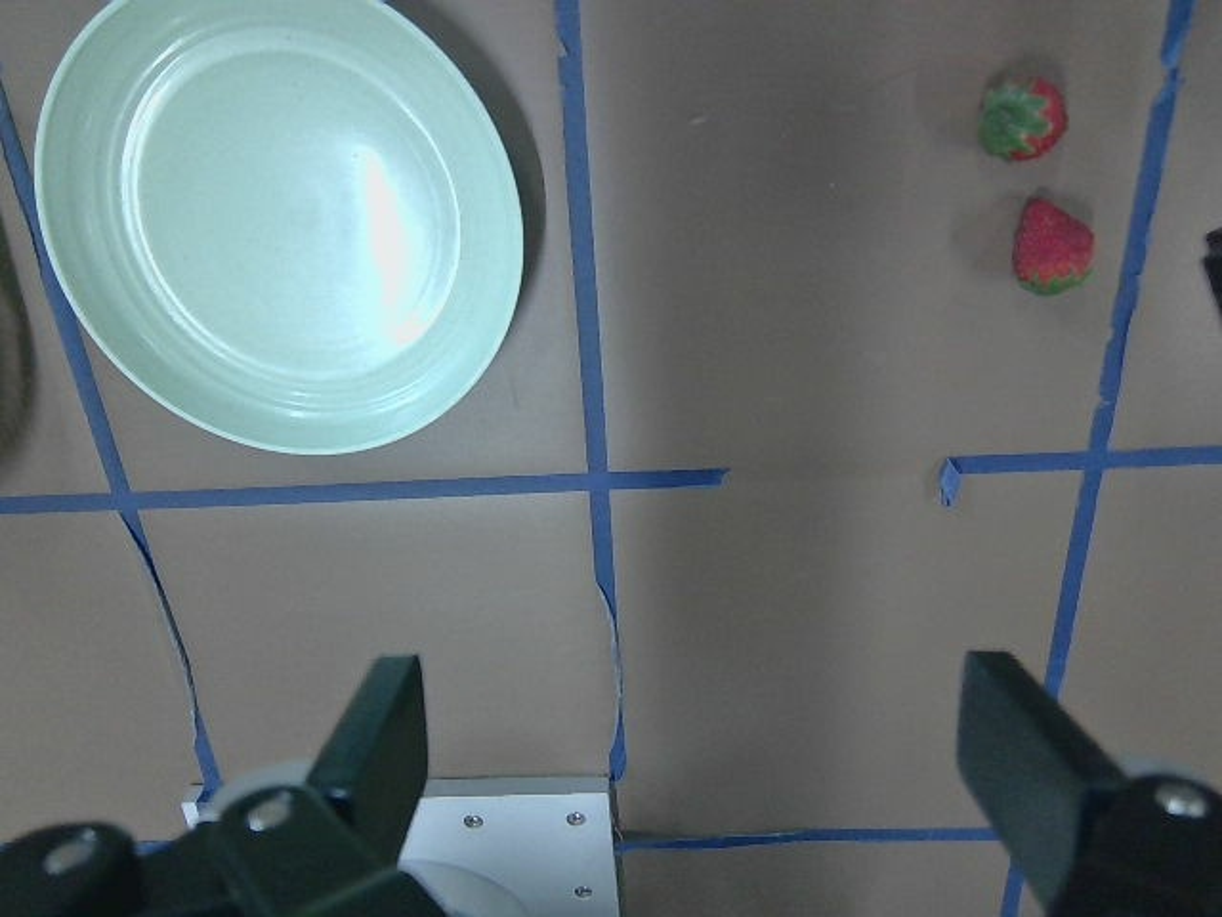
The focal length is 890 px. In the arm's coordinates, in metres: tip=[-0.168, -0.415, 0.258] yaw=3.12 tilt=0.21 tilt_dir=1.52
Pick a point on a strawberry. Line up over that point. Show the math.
Strawberry: at (1024, 119)
Where the gripper would land: (667, 305)
Offset right in the picture ≈ 0.134 m
Offset up in the picture ≈ 0.077 m
Picture right, in the arm's axes = (cos(yaw), sin(yaw)) = (cos(3.12), sin(3.12)) = (-1.000, 0.022)
Picture up, in the arm's axes = (-sin(yaw), cos(yaw)) = (-0.022, -1.000)
Move = offset right × picture right + offset up × picture up = 0.134 × (-1.000, 0.022) + 0.077 × (-0.022, -1.000) = (-0.136, -0.074) m
New position = tip + move = (-0.168, -0.415) + (-0.136, -0.074) = (-0.304, -0.489) m
Length of the move = √((-0.136)² + (-0.074)²) = 0.155 m
Already lined up (within 0.02 m)? 0.155 ≥ 0.02, so no
